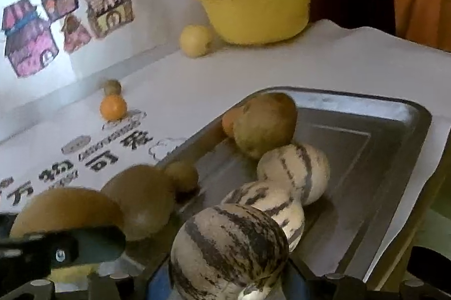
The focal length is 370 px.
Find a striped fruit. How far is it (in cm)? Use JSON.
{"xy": [229, 252], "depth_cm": 11.8}
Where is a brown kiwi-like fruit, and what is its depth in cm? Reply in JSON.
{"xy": [143, 191], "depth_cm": 24.6}
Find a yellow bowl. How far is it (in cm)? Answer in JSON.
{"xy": [248, 18], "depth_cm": 52.2}
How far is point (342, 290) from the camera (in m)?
0.085
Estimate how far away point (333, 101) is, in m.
0.362
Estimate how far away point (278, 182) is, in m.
0.238
